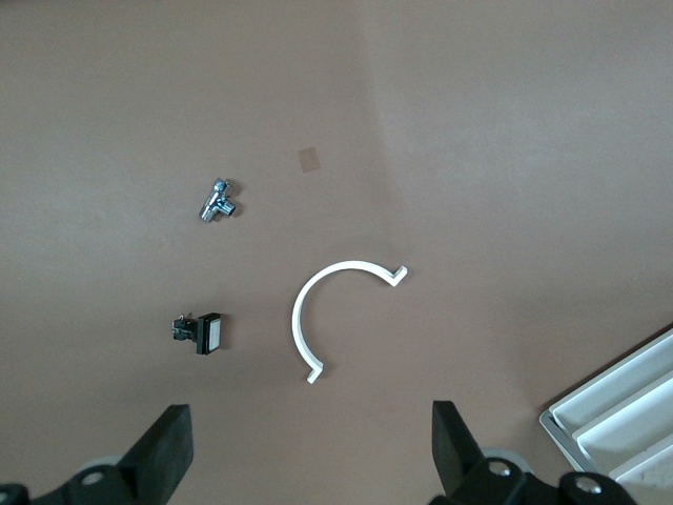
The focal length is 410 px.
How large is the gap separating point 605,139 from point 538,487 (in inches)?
21.47

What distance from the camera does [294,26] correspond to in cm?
52.1

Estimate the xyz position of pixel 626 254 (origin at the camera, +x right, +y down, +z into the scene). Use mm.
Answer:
(374, -4, 528)

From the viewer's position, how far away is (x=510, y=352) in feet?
1.796

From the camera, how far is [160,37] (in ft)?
1.740

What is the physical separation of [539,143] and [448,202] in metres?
0.138

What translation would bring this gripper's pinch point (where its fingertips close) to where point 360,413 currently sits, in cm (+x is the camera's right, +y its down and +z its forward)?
(3.9, 15.6, 40.1)

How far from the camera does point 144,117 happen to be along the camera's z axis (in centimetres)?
54.1

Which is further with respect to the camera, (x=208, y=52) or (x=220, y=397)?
(x=220, y=397)

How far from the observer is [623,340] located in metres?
0.538

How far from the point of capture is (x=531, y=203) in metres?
0.528

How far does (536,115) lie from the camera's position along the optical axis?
1.699ft

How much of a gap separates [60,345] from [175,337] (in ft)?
0.584

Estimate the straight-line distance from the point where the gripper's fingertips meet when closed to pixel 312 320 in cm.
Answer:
39.3

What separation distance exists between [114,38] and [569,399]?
768mm

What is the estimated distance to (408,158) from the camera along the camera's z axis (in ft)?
1.739

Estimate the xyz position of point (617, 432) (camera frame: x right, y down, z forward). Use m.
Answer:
(0.319, 0.202, 0.464)

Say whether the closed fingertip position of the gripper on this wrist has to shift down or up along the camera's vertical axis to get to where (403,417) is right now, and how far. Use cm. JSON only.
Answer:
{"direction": "down", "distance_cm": 15.9}

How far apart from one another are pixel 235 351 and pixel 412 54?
1.511ft

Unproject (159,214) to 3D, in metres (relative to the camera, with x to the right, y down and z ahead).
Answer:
(-0.245, -0.058, 0.552)

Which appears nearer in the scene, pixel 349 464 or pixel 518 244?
pixel 518 244

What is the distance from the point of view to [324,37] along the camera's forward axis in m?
0.521

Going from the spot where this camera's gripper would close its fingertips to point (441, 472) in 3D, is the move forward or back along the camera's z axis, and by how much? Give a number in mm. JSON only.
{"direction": "back", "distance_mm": 31}

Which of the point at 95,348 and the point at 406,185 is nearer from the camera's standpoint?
the point at 406,185

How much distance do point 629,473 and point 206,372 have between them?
1.653 ft
